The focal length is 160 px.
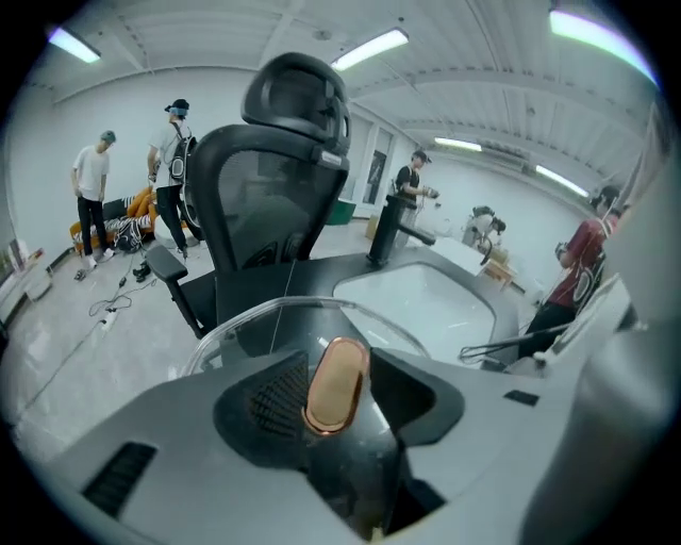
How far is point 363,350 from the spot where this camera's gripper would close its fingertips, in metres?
0.021

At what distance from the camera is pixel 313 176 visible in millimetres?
388

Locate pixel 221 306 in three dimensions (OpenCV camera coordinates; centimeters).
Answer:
(-18.4, 5.5, 21.4)

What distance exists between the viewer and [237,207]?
0.815ft

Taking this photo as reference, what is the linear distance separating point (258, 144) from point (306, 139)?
10.4cm

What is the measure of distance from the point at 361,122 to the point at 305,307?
15.152ft

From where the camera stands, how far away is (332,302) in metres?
0.263

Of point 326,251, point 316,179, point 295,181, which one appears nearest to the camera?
point 295,181

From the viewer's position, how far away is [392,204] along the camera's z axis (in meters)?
0.371

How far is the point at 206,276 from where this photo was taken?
678 mm

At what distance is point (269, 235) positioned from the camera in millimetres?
408

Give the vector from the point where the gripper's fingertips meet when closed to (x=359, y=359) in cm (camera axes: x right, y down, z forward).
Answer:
(0.7, 1.6, 0.5)

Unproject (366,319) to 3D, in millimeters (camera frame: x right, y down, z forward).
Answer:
(43, 79, 250)

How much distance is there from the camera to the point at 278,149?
22.1 cm

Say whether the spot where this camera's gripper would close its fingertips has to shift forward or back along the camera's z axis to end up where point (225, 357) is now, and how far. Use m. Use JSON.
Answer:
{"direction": "forward", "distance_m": 0.043}

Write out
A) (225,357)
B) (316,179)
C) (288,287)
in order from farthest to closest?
(316,179), (288,287), (225,357)

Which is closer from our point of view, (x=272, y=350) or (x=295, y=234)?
(x=272, y=350)

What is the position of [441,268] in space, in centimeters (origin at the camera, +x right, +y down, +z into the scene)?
(37.0, -0.8, 52.7)

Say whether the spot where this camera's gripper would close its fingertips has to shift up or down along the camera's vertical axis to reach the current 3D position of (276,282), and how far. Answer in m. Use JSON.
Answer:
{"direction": "up", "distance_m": 0.031}

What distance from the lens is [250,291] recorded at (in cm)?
25.7

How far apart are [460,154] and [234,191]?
5375 mm

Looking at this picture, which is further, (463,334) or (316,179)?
(316,179)

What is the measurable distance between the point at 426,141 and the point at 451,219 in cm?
250.5

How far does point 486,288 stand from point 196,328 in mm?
1130

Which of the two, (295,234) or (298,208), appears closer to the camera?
(298,208)

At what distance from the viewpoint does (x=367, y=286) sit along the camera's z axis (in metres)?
0.352

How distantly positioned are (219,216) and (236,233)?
6.7 centimetres
